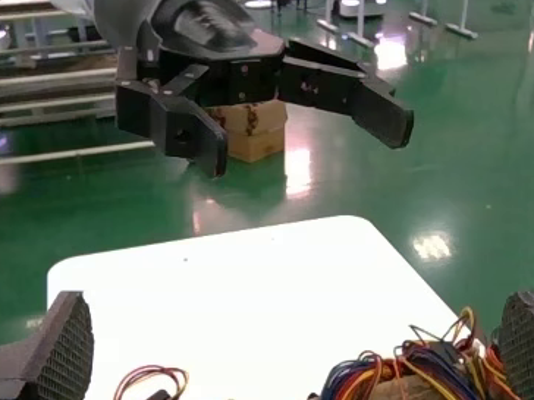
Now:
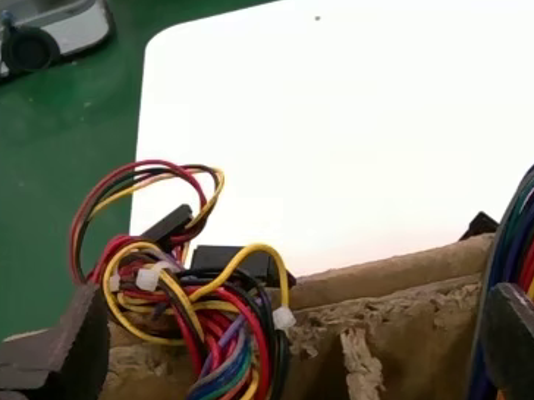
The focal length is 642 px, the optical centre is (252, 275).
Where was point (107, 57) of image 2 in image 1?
out of view
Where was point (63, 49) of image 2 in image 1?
out of view
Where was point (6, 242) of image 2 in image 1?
out of view
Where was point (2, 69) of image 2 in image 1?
out of view
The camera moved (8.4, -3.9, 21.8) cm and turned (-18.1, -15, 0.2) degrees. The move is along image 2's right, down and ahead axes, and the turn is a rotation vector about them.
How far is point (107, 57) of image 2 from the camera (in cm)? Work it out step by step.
Same point in image 1: out of view, so can't triangulate
Estimated depth ≈ 240.1 cm
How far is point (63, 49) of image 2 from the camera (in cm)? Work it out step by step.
Same point in image 1: out of view, so can't triangulate
Estimated depth ≈ 238.3 cm
